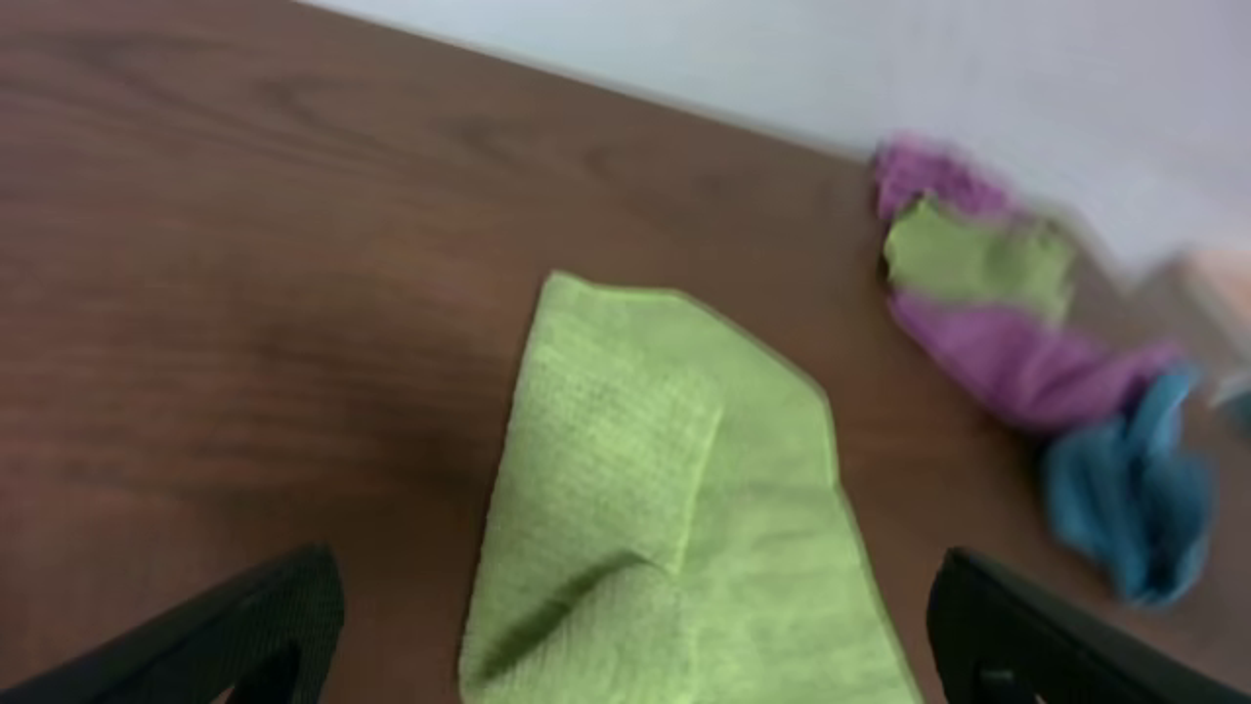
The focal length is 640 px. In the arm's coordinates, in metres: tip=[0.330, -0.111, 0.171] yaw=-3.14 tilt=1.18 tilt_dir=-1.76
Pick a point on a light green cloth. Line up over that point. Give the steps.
Light green cloth: at (675, 589)
Going straight down, the gripper lands: below the picture
Gap right in the picture ≈ 0.102 m
Gap up in the picture ≈ 0.063 m
Picture right, in the arm's axes = (cos(yaw), sin(yaw)) = (cos(-3.14), sin(-3.14)) = (-1.000, -0.002)
Picture up, in the arm's axes = (-sin(yaw), cos(yaw)) = (0.002, -1.000)
Move = gap right · picture right + gap up · picture up = 0.102 · (-1.000, -0.002) + 0.063 · (0.002, -1.000) = (-0.102, -0.063) m
Target = tip + move = (0.330, -0.111) + (-0.102, -0.063) = (0.228, -0.174) m
Distance to move = √((-0.102)² + (-0.063)²) = 0.120 m
Already lined up (within 0.02 m)? 0.120 ≥ 0.02, so no
